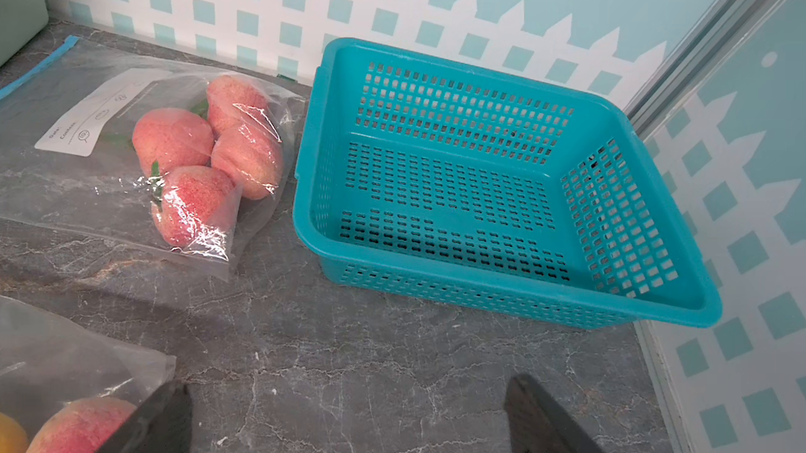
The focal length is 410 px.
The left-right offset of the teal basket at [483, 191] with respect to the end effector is 166 millimetres to the right.
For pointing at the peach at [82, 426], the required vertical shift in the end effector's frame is down.
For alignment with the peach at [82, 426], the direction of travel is left.
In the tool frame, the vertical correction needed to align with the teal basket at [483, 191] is 149 millimetres down.
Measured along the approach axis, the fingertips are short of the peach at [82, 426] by 93 millimetres.
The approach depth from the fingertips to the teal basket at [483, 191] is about 389 millimetres.
